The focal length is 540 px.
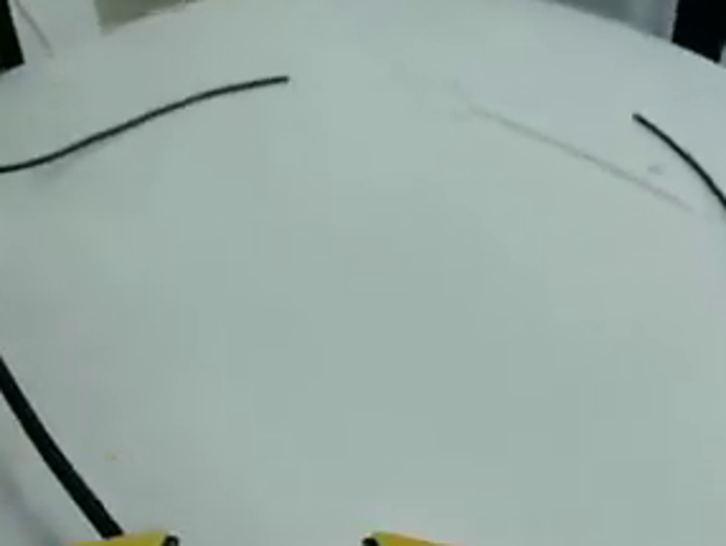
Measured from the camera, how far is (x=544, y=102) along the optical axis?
0.51 meters

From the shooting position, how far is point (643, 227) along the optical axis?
1.183ft

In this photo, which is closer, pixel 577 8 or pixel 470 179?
pixel 470 179

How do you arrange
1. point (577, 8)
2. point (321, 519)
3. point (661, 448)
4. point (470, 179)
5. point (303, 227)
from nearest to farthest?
point (321, 519) → point (661, 448) → point (303, 227) → point (470, 179) → point (577, 8)

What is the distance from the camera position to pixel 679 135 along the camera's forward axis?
493 mm

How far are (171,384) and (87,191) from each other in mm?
197

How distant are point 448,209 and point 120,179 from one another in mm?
237

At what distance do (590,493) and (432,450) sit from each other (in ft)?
0.25

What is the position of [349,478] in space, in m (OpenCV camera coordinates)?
(-0.003, 0.084, 0.210)

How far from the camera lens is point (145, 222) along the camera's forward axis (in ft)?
1.08

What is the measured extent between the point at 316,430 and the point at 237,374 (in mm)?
48

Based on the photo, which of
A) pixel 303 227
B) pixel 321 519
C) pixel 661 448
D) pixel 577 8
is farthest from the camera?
pixel 577 8

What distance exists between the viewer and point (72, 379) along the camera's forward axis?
23.1 centimetres

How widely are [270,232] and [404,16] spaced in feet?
1.79

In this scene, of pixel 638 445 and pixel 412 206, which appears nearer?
pixel 638 445

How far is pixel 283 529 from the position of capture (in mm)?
190

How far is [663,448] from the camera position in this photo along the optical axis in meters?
0.23

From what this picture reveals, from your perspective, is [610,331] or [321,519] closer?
[321,519]

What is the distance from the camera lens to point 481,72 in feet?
1.84

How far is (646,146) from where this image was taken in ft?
1.52

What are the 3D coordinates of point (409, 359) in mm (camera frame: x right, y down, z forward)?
(24, 42, 259)

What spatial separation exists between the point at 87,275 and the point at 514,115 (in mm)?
389

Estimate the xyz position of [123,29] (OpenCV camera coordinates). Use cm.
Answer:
(-34.1, -37.0, 68.5)
